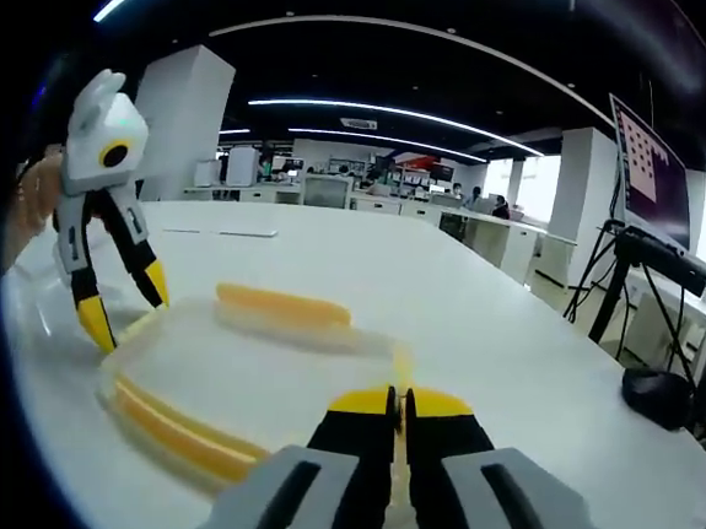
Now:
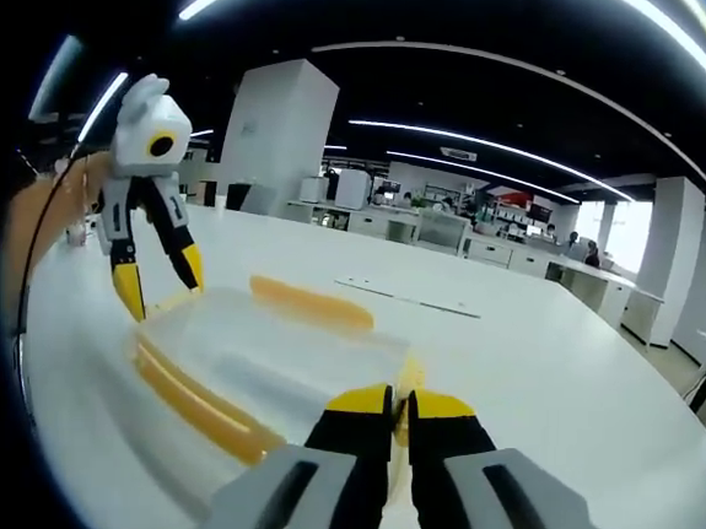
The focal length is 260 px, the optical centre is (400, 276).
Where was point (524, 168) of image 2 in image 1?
[428, 132]
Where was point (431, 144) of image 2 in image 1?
[332, 116]
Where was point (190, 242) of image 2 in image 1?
moved
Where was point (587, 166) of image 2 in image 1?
[492, 124]
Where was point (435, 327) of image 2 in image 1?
[212, 245]
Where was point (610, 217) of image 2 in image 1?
[519, 173]
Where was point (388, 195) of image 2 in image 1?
[292, 173]
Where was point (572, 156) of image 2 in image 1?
[475, 115]
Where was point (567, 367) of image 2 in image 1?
[337, 266]
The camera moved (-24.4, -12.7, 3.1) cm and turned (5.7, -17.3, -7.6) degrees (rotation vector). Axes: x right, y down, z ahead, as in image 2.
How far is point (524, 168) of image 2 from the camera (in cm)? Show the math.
Same point in image 1: (428, 132)
Lens distortion: too large to triangulate
Depth ≈ 452.3 cm
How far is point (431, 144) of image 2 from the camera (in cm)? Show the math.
Same point in image 1: (332, 116)
Lens distortion: too large to triangulate
Depth ≈ 468.8 cm
